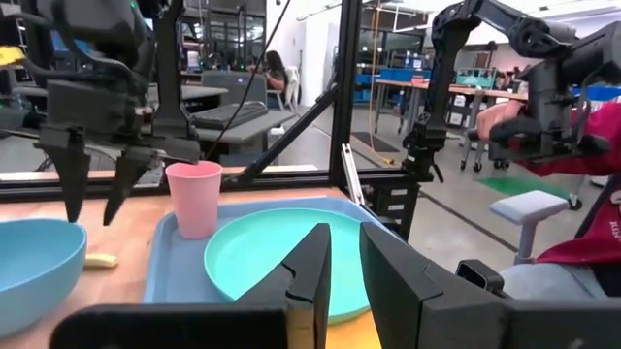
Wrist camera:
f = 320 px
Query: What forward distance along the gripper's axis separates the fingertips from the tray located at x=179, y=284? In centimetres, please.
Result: About 22.5 centimetres.
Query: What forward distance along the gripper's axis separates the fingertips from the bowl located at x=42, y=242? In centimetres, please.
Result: About 22.3 centimetres.
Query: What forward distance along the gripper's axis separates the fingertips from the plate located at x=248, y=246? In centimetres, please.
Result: About 30.5 centimetres.
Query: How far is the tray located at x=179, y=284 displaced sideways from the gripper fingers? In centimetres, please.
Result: It comes to 17.8 centimetres left.
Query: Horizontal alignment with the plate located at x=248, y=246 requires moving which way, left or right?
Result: Left, I think.
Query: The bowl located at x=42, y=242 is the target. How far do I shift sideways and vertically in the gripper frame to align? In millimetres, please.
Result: Aligning the claw with the bowl located at x=42, y=242 in the gripper's own frame takes 333 millimetres left and 144 millimetres down.
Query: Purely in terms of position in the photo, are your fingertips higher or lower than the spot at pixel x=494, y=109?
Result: In the photo, the fingertips appear lower than the spot at pixel x=494, y=109.
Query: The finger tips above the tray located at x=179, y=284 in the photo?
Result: Yes.
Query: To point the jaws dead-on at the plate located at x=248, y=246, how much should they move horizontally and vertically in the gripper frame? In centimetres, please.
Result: The alignment correction needed for the plate located at x=248, y=246 in gripper coordinates is 10.6 centimetres left and 19.9 centimetres down.
